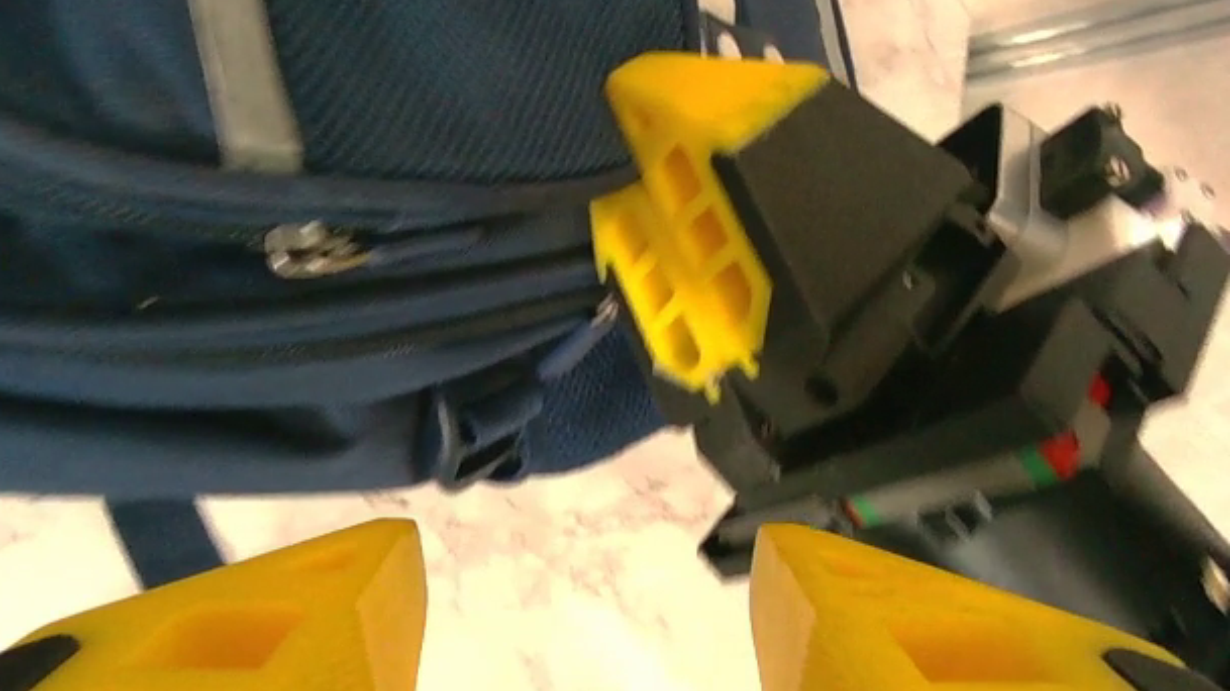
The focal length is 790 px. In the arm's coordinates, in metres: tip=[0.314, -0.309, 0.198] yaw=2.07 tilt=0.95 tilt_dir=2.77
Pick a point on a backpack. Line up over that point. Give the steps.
Backpack: pixel (281, 142)
Where the gripper would land: (267, 474)
Error right in the image ~ -0.019 m
Error up in the image ~ 0.055 m
Image right, in the arm's axes = (cos(yaw), sin(yaw)) = (cos(2.07), sin(2.07)) = (-0.479, 0.878)
Image up, in the arm's axes = (-sin(yaw), cos(yaw)) = (-0.878, -0.479)
Move = error right * image right + error up * image up = -0.019 * (-0.479, 0.878) + 0.055 * (-0.878, -0.479) = (-0.039, -0.043) m
Target = tip + move = (0.314, -0.309) + (-0.039, -0.043) = (0.275, -0.352) m
Length of the move = sqrt((-0.039)**2 + (-0.043)**2) = 0.058 m
Already lined up (within 0.02 m)? 0.058 >= 0.02, so no
